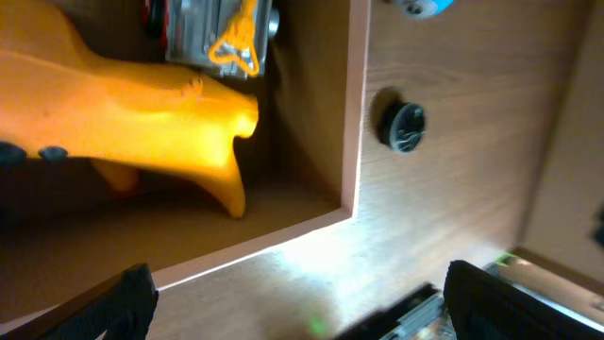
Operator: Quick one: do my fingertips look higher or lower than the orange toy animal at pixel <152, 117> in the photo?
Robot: lower
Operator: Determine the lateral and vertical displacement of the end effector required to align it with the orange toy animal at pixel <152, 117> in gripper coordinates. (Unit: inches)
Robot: left 2.7 and up 1.3
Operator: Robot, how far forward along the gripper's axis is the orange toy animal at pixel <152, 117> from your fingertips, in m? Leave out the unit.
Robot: 0.066
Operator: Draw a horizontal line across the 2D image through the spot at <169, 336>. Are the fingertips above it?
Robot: yes
